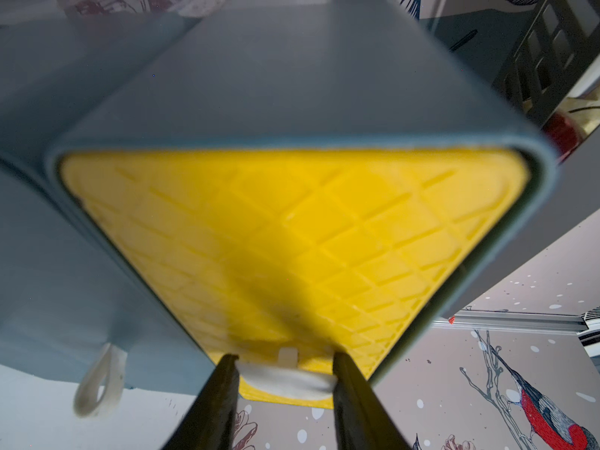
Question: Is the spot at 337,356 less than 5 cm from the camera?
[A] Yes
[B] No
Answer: B

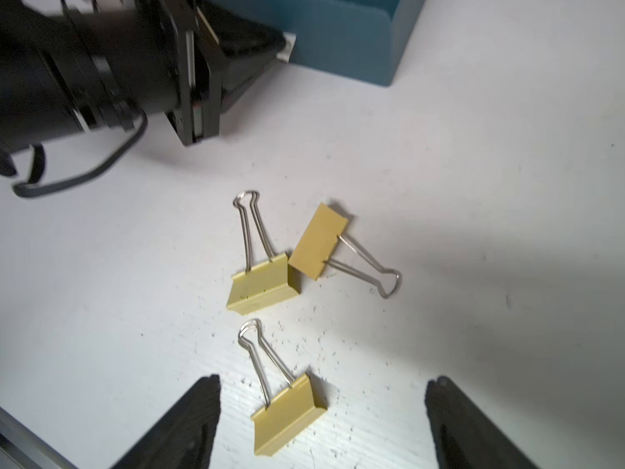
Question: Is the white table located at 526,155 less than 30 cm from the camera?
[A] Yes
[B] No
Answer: A

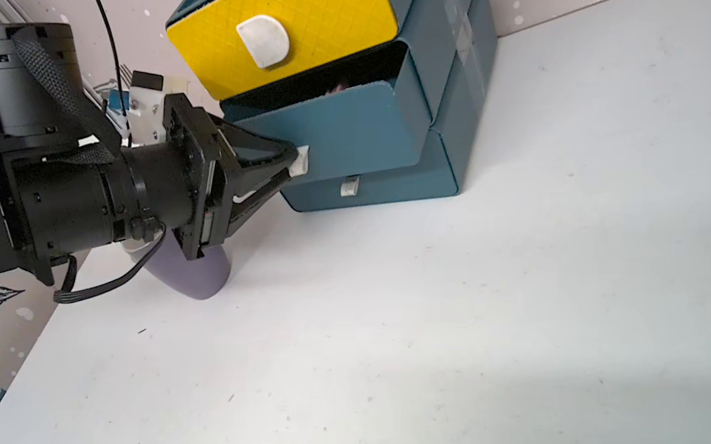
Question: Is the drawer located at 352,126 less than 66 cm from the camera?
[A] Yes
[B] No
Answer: A

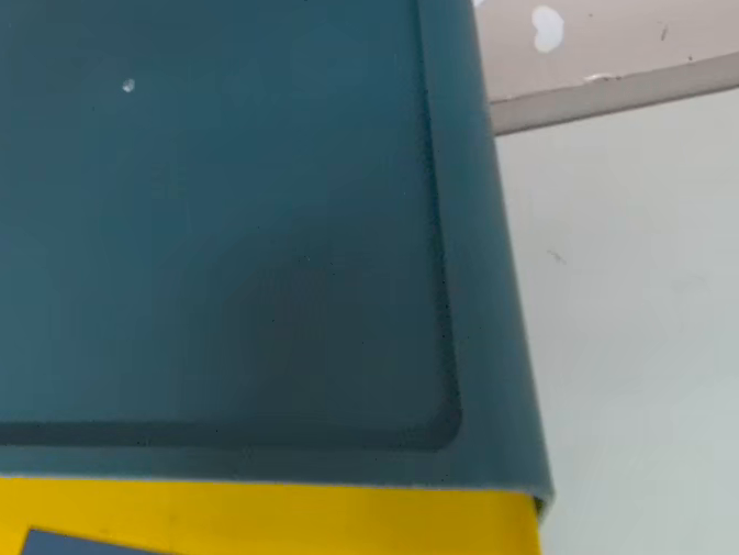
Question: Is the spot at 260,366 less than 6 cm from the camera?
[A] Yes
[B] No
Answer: B

